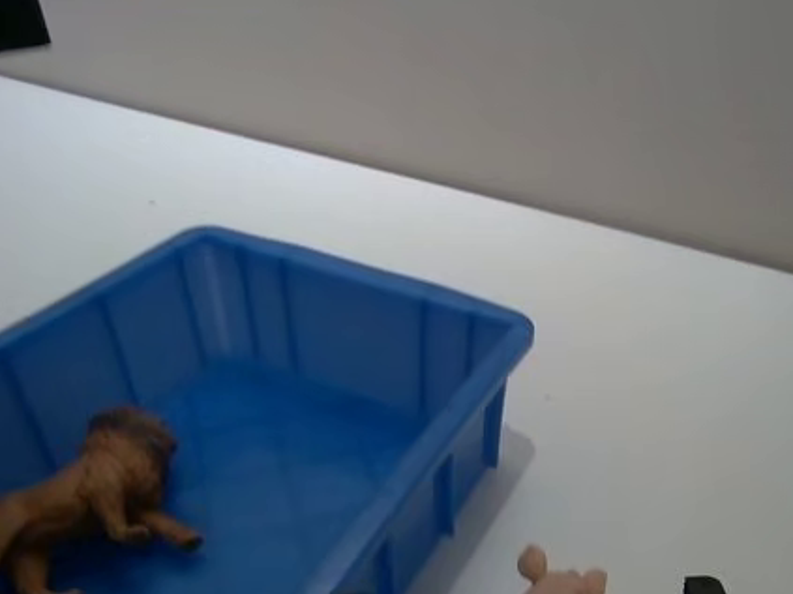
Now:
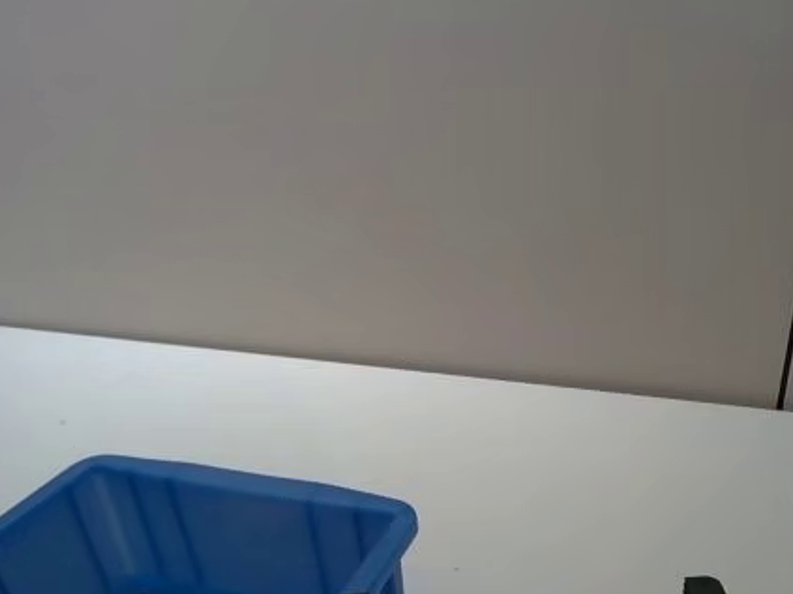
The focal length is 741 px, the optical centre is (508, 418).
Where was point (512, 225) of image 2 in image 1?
[643, 53]
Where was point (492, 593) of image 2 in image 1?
[581, 425]
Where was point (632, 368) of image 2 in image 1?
[738, 230]
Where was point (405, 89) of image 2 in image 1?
out of view
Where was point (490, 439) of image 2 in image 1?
[584, 279]
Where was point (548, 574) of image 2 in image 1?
[637, 416]
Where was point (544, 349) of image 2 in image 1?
[649, 197]
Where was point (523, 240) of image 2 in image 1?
[652, 72]
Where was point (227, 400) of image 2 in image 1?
[315, 201]
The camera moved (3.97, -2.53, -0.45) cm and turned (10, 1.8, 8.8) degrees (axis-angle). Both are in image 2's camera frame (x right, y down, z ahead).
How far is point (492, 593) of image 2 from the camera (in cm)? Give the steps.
Match in image 1: (581, 425)
Lens distortion: small
With the camera's turn undone = (581, 425) rotated by (-10, -1.8, -8.8) degrees = (569, 545)
Parallax in x = 569 - 492 = 77 px
Pixels from centre = 569 - 508 = 61 px
Depth = (focal length * move right - pixels from centre * move ahead) / parallax = (741 * 3.97 - 61 * (-0.45)) / 77 = (2941.77 - (-27.45)) / 77 = 2969.22 / 77 = 38.6 cm
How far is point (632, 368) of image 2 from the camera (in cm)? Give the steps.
Match in image 1: (738, 230)
Lens distortion: small
With the camera's turn undone = (738, 230) rotated by (-10, -1.8, -8.8) degrees = (686, 334)
Parallax in x = 686 - 632 = 54 px
Pixels from centre = 686 - 508 = 178 px
Depth = (focal length * move right - pixels from centre * move ahead) / parallax = (741 * 3.97 - 178 * (-0.45)) / 54 = (2941.77 - (-80.1)) / 54 = 3021.87 / 54 = 56.0 cm
